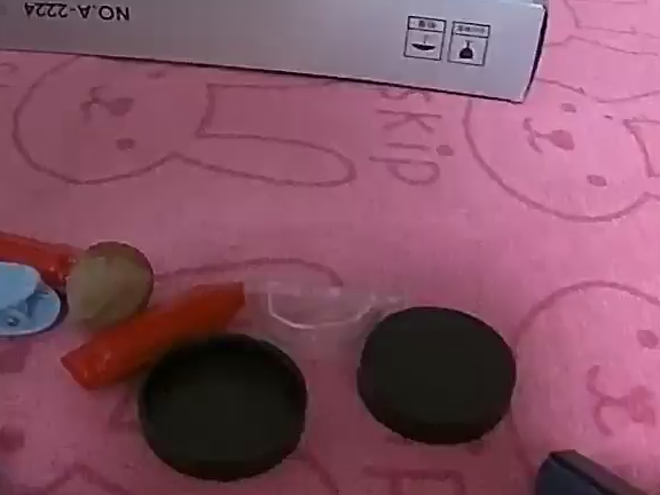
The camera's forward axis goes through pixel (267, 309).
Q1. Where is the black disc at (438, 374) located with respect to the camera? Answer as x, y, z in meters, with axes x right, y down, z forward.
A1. 0.035, 0.025, 0.176

